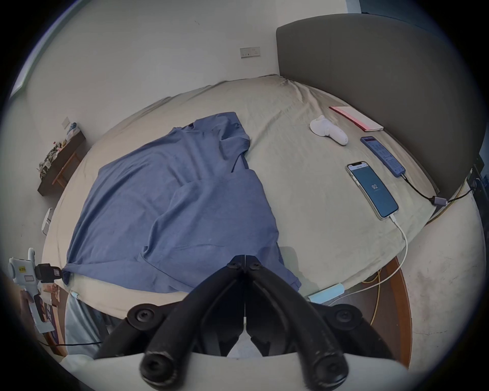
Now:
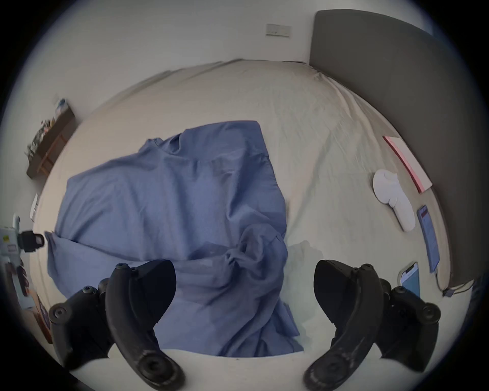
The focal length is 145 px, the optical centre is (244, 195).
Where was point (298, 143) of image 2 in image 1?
[259, 118]
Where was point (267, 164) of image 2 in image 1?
[240, 127]
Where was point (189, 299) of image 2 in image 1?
[200, 180]
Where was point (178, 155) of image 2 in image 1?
[194, 130]
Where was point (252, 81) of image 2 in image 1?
[233, 94]
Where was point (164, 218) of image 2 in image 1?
[187, 156]
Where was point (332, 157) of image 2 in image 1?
[280, 121]
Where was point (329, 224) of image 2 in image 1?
[276, 143]
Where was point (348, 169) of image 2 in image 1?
[291, 123]
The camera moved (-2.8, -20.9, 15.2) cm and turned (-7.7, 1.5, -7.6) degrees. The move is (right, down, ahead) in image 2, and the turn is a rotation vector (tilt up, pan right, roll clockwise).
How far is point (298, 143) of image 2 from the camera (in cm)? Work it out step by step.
Match in image 1: (259, 118)
Lens distortion: too large to triangulate
Estimated depth ≈ 25.7 cm
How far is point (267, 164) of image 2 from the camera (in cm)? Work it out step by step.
Match in image 1: (240, 127)
Lens distortion: too large to triangulate
Estimated depth ≈ 22.0 cm
